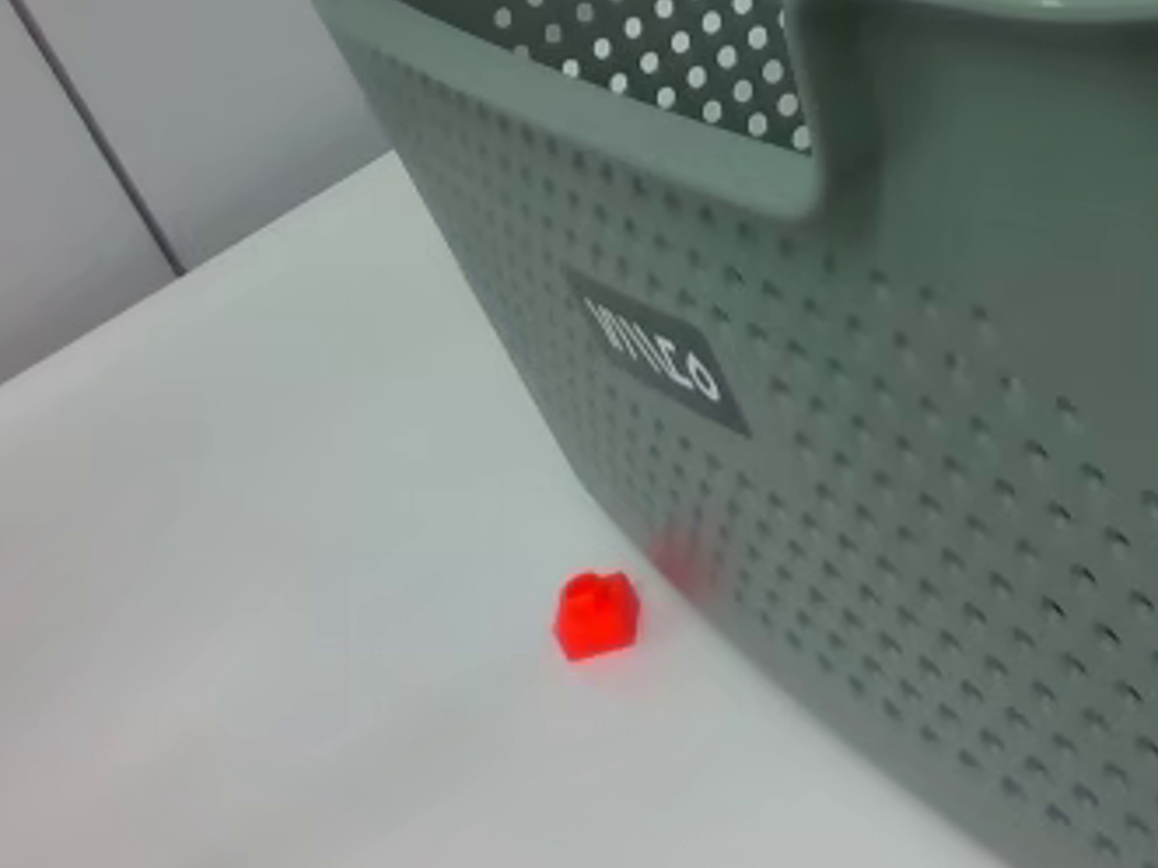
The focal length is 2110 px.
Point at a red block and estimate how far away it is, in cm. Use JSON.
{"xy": [592, 617], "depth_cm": 44.8}
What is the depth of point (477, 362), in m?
0.585
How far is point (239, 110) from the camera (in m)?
0.738
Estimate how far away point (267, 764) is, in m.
0.463
